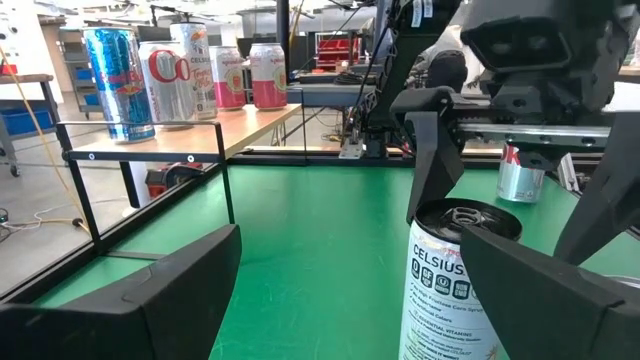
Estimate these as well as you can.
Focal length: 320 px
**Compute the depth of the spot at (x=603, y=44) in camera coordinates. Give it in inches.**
6.7

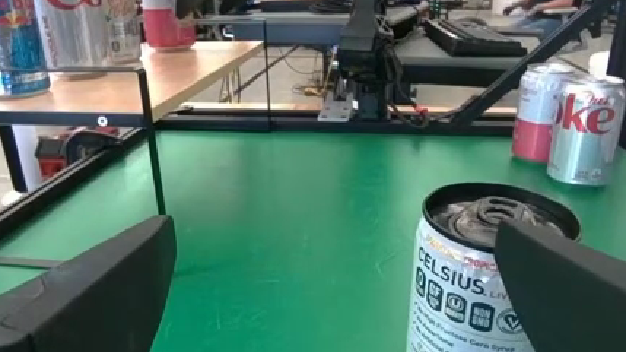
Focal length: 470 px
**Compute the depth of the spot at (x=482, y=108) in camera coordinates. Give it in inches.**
27.8

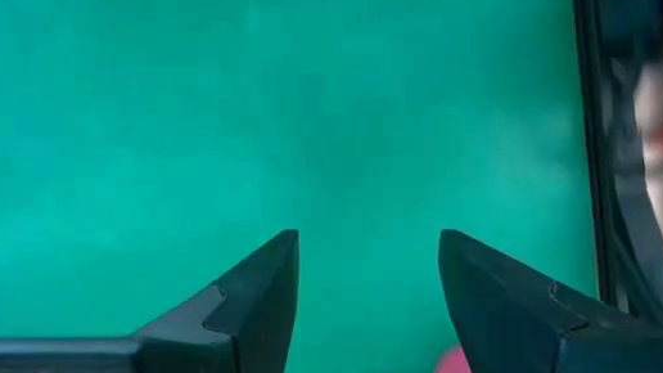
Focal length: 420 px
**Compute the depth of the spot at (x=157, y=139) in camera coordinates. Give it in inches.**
11.4

